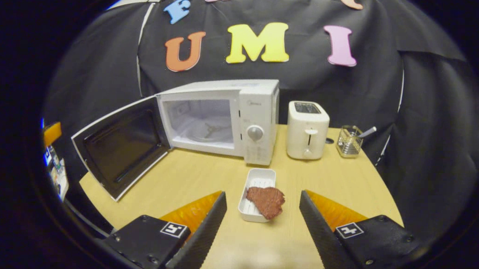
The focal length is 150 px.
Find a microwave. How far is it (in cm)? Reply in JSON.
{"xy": [213, 116], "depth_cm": 64.7}
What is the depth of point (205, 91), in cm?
37.4
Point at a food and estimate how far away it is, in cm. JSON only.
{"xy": [267, 197], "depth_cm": 27.2}
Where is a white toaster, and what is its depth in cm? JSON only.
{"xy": [307, 115], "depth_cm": 42.7}
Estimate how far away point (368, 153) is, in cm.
86.4
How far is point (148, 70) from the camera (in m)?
0.788
